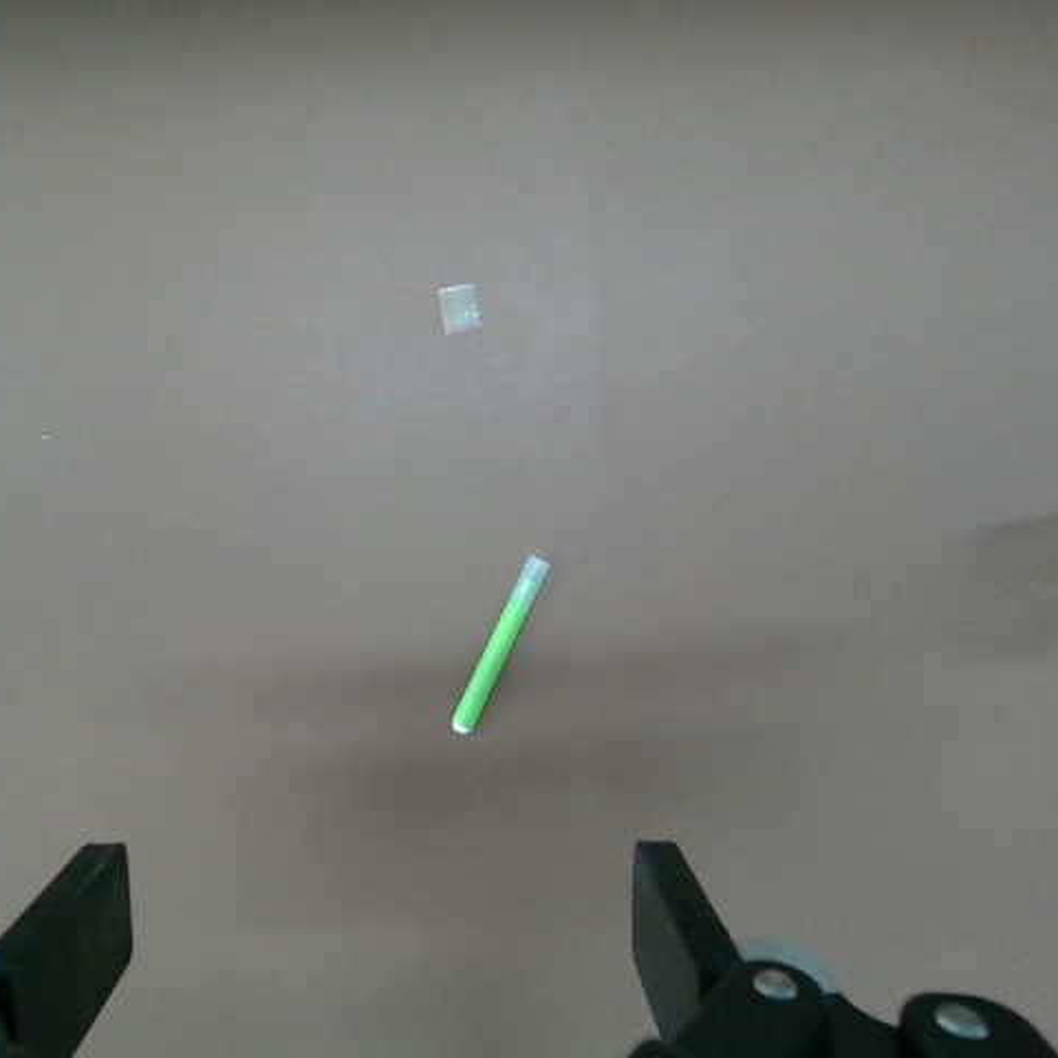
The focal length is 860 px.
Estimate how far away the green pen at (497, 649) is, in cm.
59.4
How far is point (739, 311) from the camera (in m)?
0.56
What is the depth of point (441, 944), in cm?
61.1
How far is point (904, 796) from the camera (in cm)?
58.0
